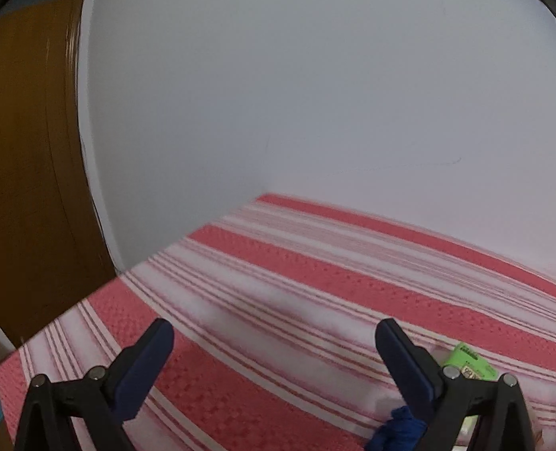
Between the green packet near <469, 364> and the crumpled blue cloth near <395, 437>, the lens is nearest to the crumpled blue cloth.
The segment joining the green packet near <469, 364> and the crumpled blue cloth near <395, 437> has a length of 96 millimetres.
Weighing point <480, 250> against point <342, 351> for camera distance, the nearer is point <342, 351>.
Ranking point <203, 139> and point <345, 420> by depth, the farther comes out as point <203, 139>.
